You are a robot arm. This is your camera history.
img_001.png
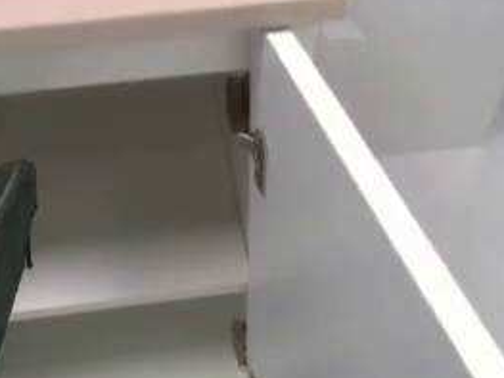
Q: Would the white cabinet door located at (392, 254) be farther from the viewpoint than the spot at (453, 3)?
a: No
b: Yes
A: a
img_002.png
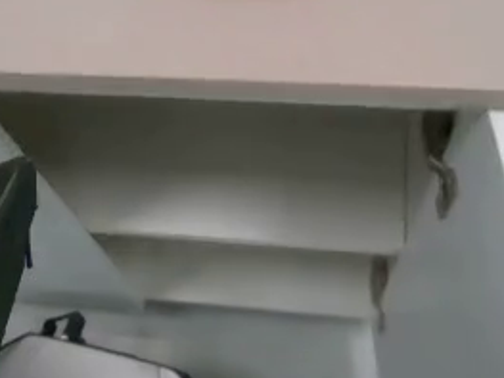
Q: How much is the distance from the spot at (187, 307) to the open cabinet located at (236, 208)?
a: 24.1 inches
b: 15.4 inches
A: b
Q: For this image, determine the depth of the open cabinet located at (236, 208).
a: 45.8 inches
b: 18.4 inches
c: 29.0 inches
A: c
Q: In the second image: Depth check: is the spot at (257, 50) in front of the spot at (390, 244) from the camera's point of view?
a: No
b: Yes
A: b
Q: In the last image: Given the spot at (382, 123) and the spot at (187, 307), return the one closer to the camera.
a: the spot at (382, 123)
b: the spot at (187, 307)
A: a
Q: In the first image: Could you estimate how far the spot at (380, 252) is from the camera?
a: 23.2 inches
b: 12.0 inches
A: b
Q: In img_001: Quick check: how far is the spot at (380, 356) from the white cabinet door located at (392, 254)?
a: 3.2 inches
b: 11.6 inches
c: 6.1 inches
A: a
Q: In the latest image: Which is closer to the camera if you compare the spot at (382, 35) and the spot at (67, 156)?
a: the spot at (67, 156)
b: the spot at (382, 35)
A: b
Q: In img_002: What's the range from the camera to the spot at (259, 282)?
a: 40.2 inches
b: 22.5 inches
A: a
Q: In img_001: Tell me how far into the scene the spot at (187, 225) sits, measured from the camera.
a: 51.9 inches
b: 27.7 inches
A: b
